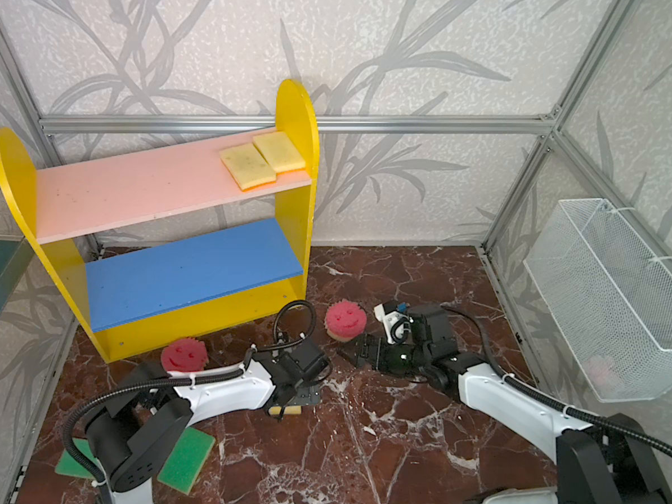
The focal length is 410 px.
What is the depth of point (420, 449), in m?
0.862
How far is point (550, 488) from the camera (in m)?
0.537
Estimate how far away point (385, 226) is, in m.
1.244
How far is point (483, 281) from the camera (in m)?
1.160
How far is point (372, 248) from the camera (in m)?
1.233
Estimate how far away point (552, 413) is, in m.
0.499
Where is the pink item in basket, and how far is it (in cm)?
(606, 381), 73.3 cm
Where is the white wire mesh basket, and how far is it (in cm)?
(618, 330), 80.1 cm
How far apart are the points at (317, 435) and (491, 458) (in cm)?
35.9
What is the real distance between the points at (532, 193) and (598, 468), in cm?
85.8
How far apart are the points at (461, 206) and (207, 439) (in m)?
0.929
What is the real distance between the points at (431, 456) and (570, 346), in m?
0.343
